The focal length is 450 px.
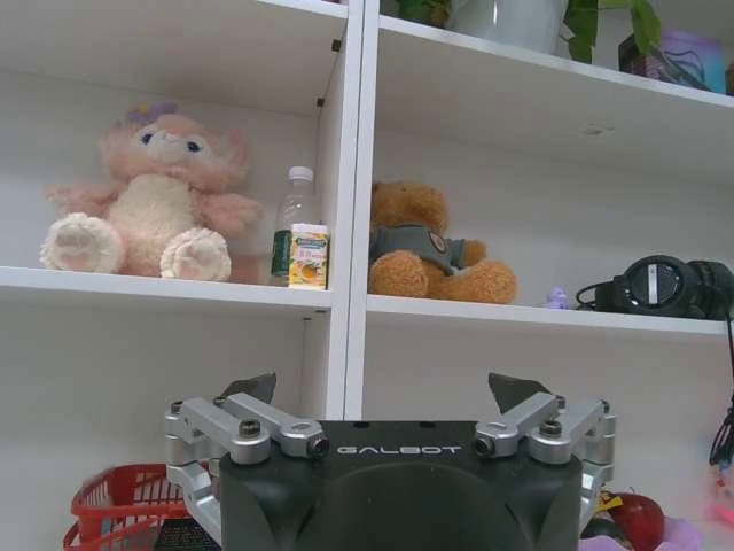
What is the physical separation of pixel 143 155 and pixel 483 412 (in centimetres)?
64.7

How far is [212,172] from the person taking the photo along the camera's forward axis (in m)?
0.61

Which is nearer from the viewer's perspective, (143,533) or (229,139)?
(143,533)

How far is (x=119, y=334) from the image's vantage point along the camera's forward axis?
64.0cm

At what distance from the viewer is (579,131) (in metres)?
0.77

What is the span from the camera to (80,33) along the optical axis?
1.878 ft

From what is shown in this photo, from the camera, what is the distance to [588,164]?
892 mm

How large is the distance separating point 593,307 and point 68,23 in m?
0.88

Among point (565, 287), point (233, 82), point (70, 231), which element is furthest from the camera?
point (565, 287)

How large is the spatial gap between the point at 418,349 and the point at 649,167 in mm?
611

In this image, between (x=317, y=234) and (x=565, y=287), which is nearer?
(x=317, y=234)

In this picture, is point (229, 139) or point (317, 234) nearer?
point (317, 234)

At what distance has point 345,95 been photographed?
523 millimetres

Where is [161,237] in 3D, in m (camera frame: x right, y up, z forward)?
(-0.240, 0.049, 0.532)

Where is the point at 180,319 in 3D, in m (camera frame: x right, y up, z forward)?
(-0.270, -0.061, 0.663)

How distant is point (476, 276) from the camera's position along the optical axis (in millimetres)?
587

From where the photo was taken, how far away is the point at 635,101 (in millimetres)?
675

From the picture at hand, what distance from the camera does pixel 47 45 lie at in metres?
0.60

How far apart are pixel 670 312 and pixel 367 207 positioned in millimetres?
471

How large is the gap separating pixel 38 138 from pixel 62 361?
329 millimetres

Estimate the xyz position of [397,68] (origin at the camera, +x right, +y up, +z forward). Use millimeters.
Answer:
(48, 291, 620)

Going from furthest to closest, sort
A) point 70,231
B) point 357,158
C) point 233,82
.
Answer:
point 233,82 > point 357,158 > point 70,231

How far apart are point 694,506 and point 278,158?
99.0cm
